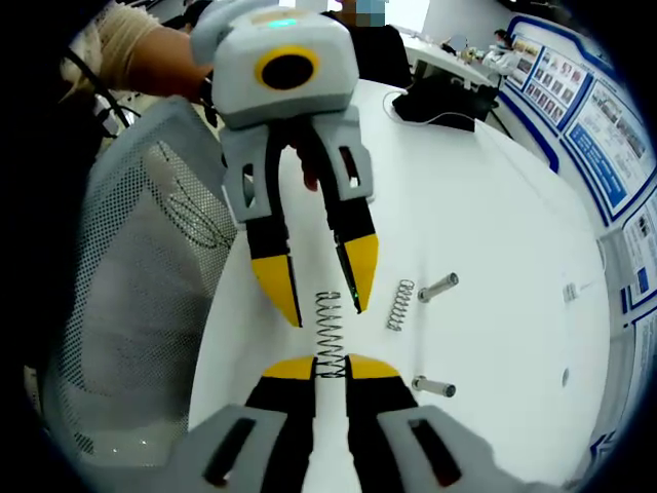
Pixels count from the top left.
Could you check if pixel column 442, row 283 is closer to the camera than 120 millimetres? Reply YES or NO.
NO.
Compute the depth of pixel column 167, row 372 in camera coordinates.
6.5 inches from the camera.
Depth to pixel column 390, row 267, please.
Pixel column 390, row 267 sits about 9.0 inches away.
